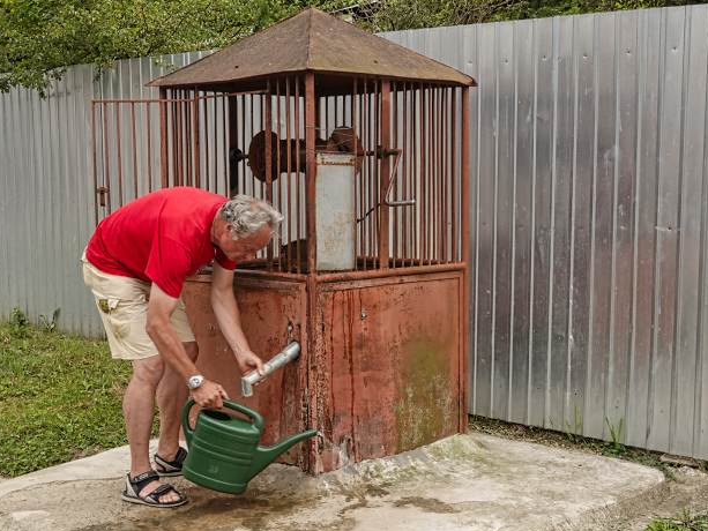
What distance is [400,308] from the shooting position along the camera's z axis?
4.68m

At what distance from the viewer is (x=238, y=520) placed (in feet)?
13.2

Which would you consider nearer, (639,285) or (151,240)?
(151,240)

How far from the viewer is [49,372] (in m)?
6.98

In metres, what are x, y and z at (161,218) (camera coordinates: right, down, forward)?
(-0.81, -0.20, 4.04)

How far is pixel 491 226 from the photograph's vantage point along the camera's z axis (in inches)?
218

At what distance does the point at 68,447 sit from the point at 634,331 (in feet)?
10.3

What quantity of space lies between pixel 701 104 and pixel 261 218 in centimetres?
225

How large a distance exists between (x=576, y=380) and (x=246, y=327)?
187 centimetres

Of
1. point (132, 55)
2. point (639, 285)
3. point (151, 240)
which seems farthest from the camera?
point (132, 55)

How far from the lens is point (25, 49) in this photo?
26.4ft

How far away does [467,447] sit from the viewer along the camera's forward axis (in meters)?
4.96

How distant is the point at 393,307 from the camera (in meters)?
4.64

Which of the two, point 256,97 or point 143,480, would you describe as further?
point 256,97

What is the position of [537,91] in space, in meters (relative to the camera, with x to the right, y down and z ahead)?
(0.99, -0.94, 5.28)

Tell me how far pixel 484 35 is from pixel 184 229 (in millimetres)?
2359

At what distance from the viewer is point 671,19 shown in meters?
4.81

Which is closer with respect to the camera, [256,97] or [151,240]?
[151,240]

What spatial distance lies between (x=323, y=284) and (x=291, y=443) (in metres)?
0.72

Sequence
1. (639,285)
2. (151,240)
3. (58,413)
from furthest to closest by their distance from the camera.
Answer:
(58,413)
(639,285)
(151,240)

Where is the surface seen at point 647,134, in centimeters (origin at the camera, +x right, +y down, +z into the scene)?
(147, -66, 489)

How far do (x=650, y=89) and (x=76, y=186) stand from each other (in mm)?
4955

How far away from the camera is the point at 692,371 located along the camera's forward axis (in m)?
4.84
